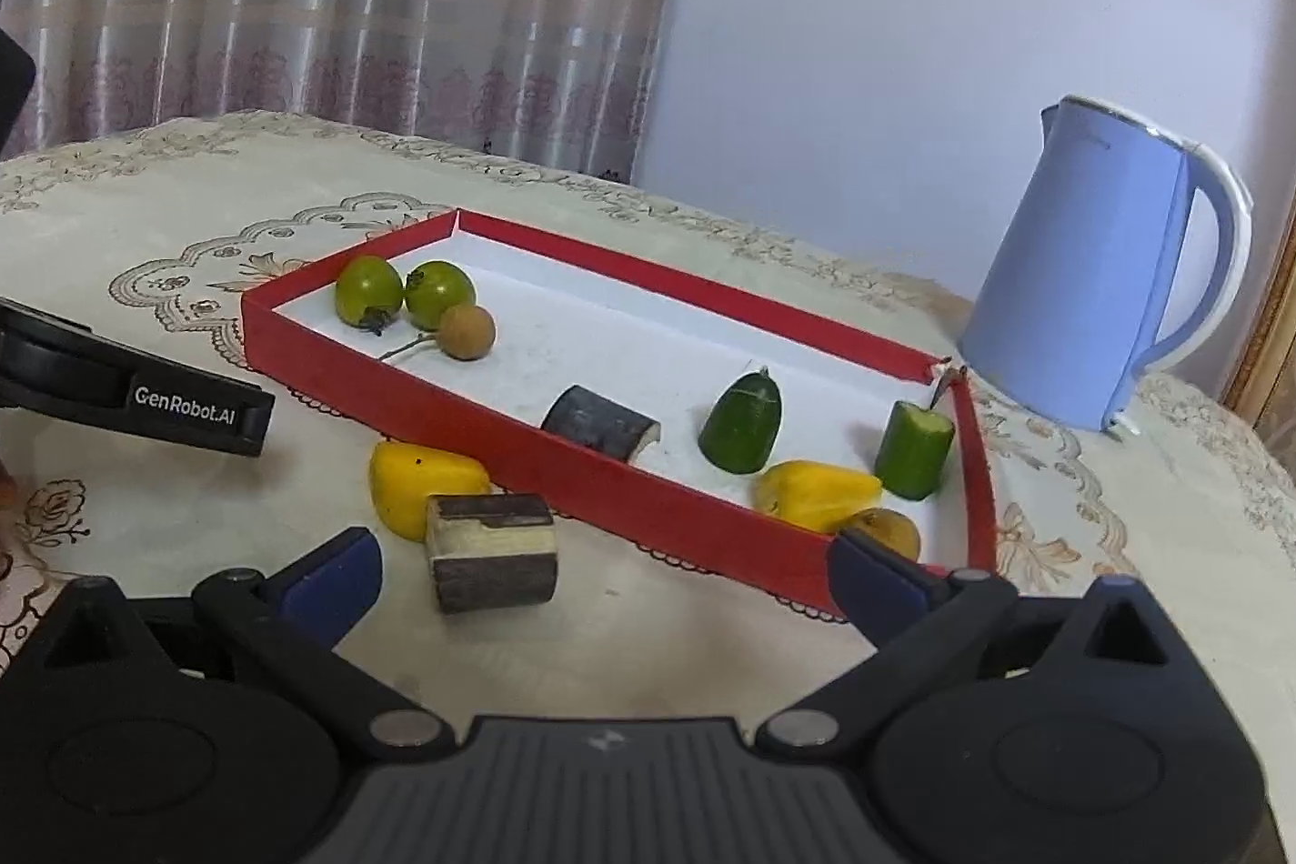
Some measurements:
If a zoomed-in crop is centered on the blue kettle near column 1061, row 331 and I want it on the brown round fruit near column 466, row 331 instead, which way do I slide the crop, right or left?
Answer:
left
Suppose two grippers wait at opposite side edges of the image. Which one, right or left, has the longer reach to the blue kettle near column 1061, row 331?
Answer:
left
